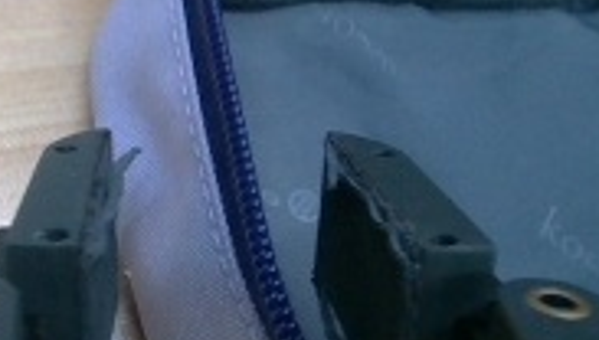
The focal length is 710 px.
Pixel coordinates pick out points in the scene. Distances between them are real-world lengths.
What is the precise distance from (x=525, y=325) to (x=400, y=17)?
105mm

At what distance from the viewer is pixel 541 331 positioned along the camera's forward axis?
0.072 meters

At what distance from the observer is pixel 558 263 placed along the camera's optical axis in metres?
0.153

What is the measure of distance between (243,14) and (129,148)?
2.06 inches

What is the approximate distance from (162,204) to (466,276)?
0.041m

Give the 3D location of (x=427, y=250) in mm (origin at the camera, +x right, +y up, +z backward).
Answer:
(13, -8, -76)

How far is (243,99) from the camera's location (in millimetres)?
136

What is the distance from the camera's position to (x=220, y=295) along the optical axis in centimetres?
9.5

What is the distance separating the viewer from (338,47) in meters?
0.153

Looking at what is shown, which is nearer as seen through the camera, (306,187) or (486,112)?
(306,187)

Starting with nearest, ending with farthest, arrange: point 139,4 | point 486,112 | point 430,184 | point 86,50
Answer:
point 430,184 < point 139,4 < point 86,50 < point 486,112

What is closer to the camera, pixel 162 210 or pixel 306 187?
pixel 162 210

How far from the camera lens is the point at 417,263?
0.078 meters

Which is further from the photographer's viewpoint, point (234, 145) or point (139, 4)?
point (139, 4)

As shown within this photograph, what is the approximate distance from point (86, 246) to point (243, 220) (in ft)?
0.072

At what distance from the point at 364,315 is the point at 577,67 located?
0.115 metres

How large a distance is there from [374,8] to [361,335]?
9.3cm

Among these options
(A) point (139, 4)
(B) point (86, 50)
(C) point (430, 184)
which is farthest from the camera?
(B) point (86, 50)

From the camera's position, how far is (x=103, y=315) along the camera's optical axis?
84 mm

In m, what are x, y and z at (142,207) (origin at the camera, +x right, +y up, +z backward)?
(-0.023, -0.005, -0.101)

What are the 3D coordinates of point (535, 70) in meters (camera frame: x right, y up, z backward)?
(0.053, 0.023, -0.176)

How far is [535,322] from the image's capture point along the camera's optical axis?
2.90 inches

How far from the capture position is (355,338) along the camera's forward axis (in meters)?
0.092
